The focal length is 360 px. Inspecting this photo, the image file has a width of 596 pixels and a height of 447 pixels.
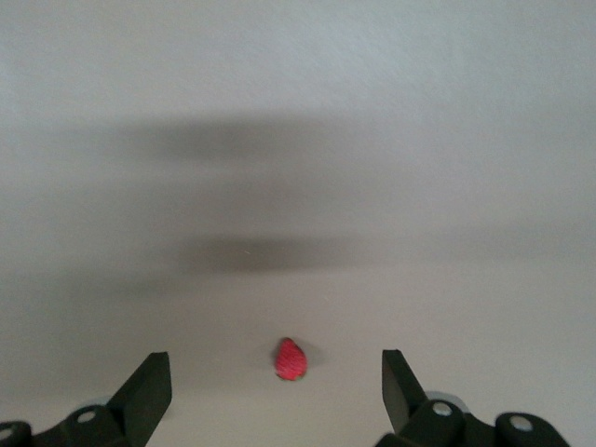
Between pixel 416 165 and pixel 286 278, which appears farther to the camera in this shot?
pixel 286 278

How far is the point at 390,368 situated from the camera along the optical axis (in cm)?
13.2

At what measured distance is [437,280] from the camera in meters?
0.32

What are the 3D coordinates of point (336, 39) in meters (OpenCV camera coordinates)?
(0.026, -0.131, 0.253)

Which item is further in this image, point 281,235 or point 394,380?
point 281,235

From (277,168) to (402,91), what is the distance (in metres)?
0.11

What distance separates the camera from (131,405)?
0.380 feet

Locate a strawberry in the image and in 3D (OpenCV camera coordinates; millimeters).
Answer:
[289, 359], at (-10, 126, 336)

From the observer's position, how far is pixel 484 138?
0.914ft

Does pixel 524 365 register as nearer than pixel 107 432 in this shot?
No

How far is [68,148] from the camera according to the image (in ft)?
0.92

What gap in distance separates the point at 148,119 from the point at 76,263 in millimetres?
146

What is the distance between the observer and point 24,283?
12.66 inches

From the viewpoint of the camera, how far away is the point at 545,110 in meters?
0.27

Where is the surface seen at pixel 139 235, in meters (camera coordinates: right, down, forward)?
(-0.137, 0.009, 0.306)

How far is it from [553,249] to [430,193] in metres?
0.12

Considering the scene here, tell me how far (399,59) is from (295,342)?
0.26m

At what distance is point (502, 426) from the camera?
95mm
